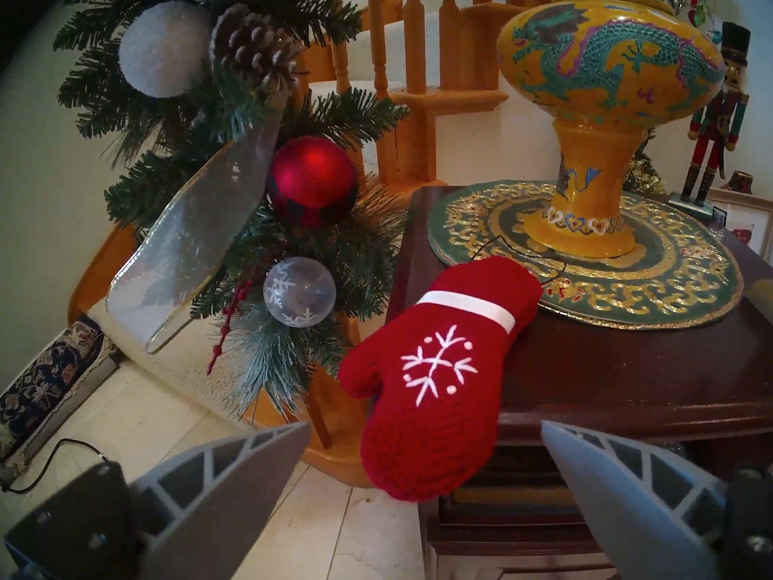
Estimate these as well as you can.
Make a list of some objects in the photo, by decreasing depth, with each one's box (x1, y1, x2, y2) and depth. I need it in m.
clear snowflake ball ornament: [263, 257, 336, 328], 0.348 m
red ball ornament: [266, 136, 359, 228], 0.264 m
silver ribbon: [106, 91, 287, 354], 0.256 m
green gold round placemat: [428, 181, 743, 329], 0.220 m
pine cone: [210, 3, 303, 91], 0.173 m
red mitten ornament: [339, 257, 541, 501], 0.132 m

